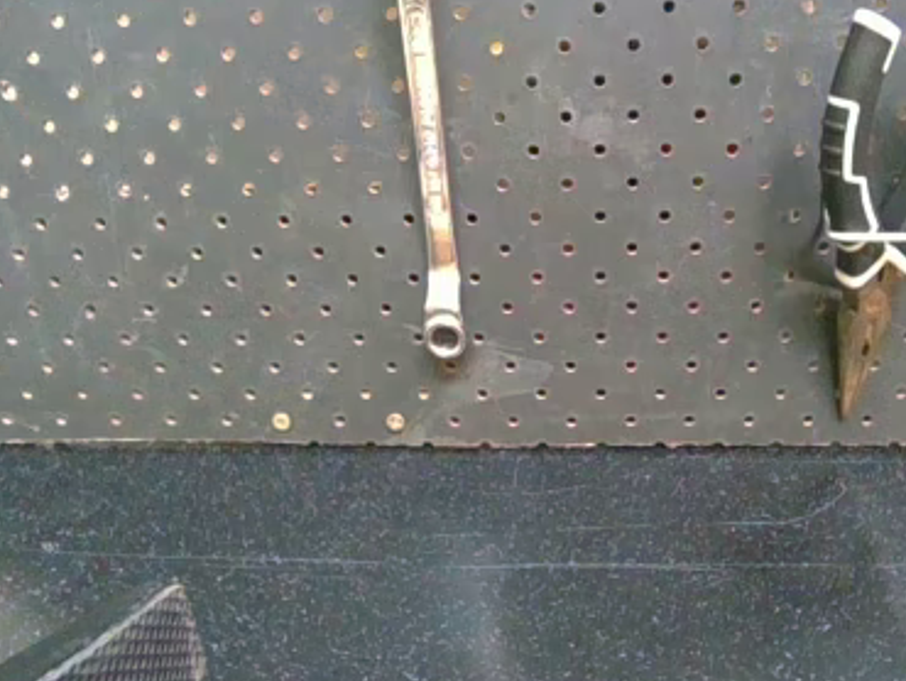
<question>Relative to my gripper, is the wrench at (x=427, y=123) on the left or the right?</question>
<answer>Left, I think.</answer>
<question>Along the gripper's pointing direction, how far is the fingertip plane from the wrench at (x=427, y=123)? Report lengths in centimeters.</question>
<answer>Looks like 23.6 cm.</answer>
